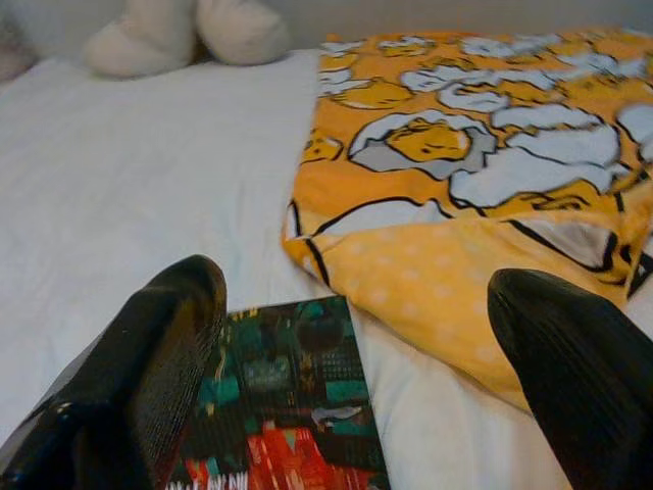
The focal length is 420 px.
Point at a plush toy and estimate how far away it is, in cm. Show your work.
Pixel: (150, 41)
Edges: (91, 38), (289, 38)
Size in pixels = 289 - 91 = 198 px
Real size ~ 46.0 cm
Depth = focal length * real size / size in pixels = 420 * 46.0 / 198 = 97.6 cm
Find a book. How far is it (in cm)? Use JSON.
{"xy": [282, 421], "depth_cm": 22.9}
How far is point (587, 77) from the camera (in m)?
0.73
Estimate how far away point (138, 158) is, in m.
0.59
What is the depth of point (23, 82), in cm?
102.6
